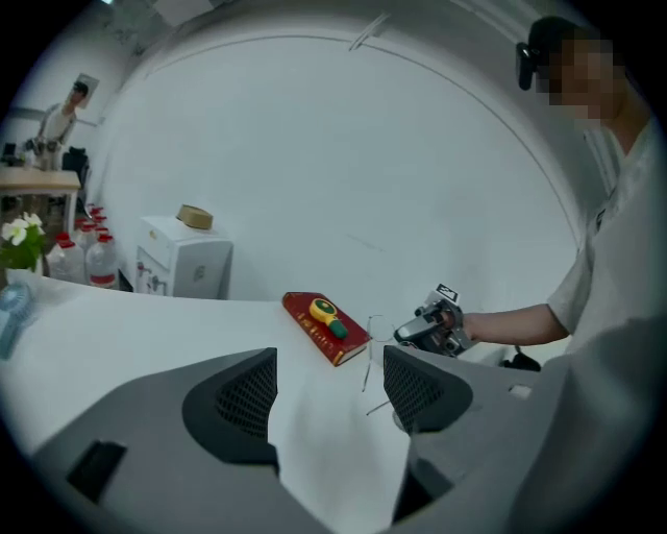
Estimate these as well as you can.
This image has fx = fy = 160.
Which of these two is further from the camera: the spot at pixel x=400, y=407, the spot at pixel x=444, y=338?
the spot at pixel x=444, y=338
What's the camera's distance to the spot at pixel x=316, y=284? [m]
0.656 m
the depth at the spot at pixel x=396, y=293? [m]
0.651 m
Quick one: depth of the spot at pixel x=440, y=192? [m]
0.573 m
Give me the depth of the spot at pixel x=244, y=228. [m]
0.629 m
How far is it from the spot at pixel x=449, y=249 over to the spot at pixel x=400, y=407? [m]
0.743 m
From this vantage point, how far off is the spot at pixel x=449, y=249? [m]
0.613 m
